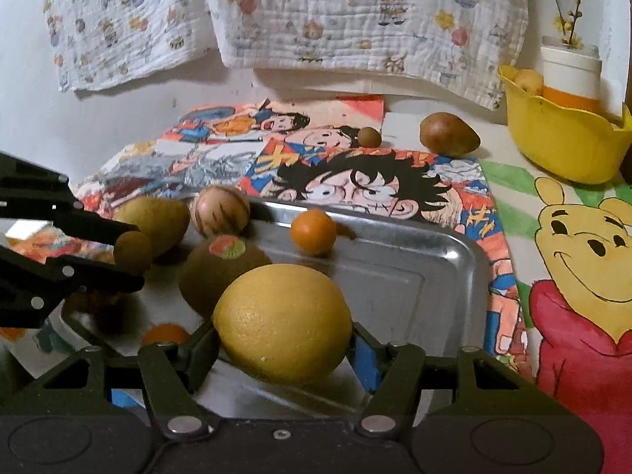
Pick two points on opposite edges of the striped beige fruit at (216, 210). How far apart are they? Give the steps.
True size ≈ 5.0 cm
Opposite edges: (191, 214), (249, 206)
Size in the image = √((249 − 191)² + (214 − 206)²) = 59 px
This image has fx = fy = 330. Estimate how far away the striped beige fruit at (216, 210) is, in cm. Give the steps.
Distance = focal length × true size / size in the image = 330 × 5.0 / 59 = 28.0 cm
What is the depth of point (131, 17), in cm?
48.1
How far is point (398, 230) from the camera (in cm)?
24.3
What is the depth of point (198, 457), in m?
0.045
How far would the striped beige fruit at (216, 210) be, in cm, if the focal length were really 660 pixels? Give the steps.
Distance = focal length × true size / size in the image = 660 × 5.0 / 59 = 55.9 cm
